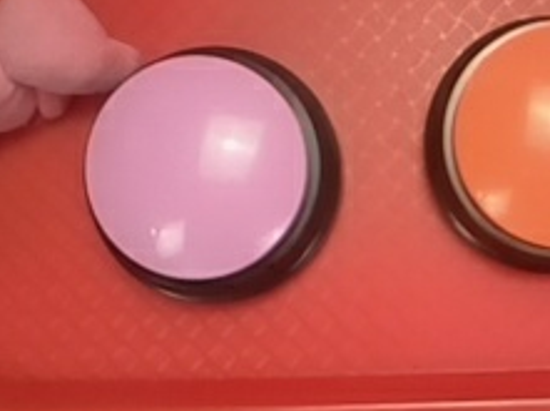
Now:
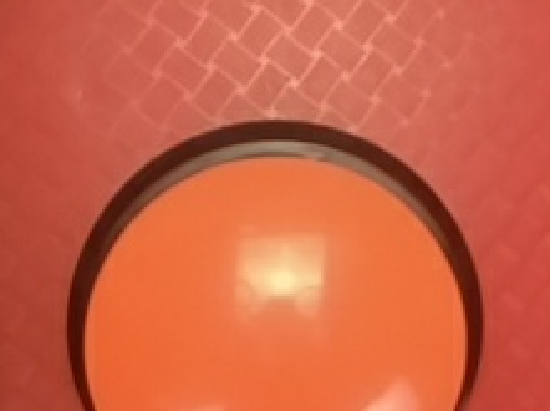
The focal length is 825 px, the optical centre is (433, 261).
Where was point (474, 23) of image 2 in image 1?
out of view
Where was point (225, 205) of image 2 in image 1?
[544, 47]
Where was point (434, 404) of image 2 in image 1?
out of view
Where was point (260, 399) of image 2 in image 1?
out of view
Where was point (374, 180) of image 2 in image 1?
out of view
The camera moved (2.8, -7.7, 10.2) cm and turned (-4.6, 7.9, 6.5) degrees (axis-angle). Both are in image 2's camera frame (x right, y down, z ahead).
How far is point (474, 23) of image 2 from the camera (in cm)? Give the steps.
In image 1: out of view, so can't triangulate
Depth by eye ≈ 18.5 cm
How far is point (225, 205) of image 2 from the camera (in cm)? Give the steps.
In image 1: (544, 47)
Lens distortion: small
Corrected for the turn = (544, 47) rotated by (4.6, -7.9, -6.5) degrees = (402, -29)
Parallax in y = -29 - 205 = -234 px
Pixels from centre = -29 - 261 = -290 px
Depth = (focal length × move down - pixels from centre × move ahead) / parallax = (825 × (-7.7) - (-290) × 10.2) / (-234) = (-6352.5 - (-2958)) / (-234) = -3394.5 / (-234) = 14.5 cm
